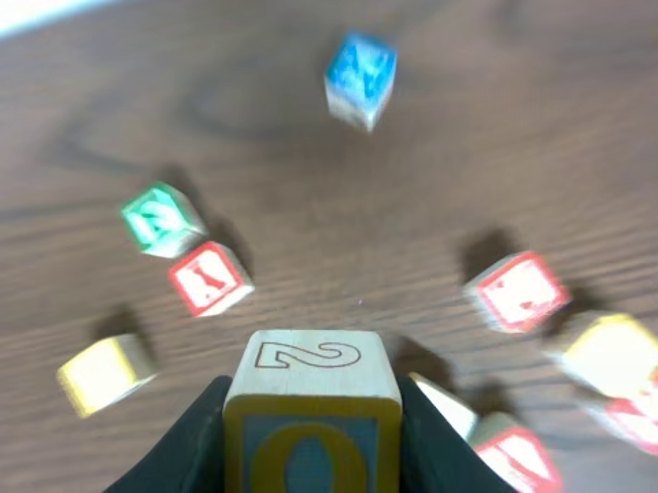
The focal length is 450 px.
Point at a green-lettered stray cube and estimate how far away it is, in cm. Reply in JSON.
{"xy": [159, 214], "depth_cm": 24.0}
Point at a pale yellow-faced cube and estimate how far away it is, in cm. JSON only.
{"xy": [111, 369], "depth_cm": 23.4}
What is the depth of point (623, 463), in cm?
23.1
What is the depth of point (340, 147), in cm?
26.4
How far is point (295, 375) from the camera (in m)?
0.079
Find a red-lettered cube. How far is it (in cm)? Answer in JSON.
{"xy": [209, 278], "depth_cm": 23.4}
